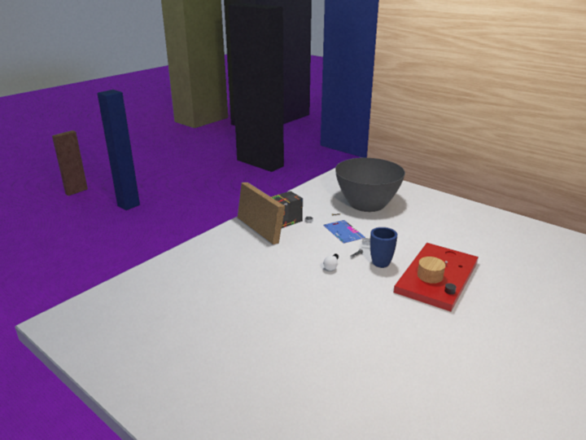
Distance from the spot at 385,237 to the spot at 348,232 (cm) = 12 centimetres
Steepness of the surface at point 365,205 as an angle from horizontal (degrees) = 59 degrees
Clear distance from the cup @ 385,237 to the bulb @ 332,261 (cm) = 6 centimetres
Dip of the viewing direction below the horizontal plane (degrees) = 28 degrees
